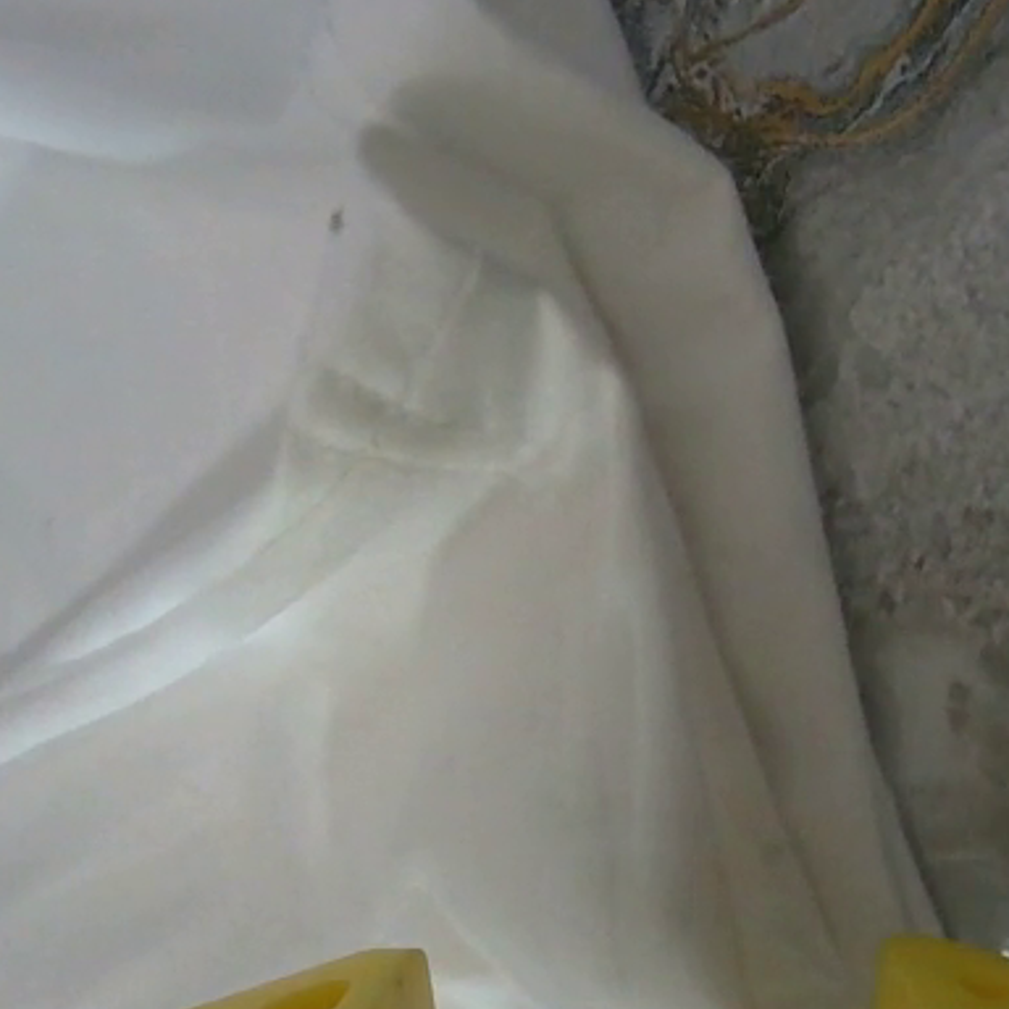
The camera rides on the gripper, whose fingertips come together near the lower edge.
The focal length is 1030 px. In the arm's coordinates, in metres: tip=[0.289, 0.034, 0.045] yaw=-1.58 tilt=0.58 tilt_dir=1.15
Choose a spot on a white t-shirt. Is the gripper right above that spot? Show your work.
White t-shirt: at (193, 495)
Going straight down, the gripper lands at: (770, 872)
Offset right in the picture ~ -0.093 m
Offset up in the picture ~ 0.039 m
Picture right, in the arm's axes = (cos(yaw), sin(yaw)) = (cos(-1.58), sin(-1.58)) = (-0.009, -1.000)
Picture up, in the arm's axes = (-sin(yaw), cos(yaw)) = (1.000, -0.009)
Move = offset right * picture right + offset up * picture up = -0.093 * (-0.009, -1.000) + 0.039 * (1.000, -0.009) = (0.040, 0.093) m
Goal = tip + move = (0.289, 0.034) + (0.040, 0.093) = (0.329, 0.127) m
Distance to move = sqrt(0.040**2 + 0.093**2) = 0.101 m
Lined up (within 0.02 m)? 0.101 >= 0.02, so no
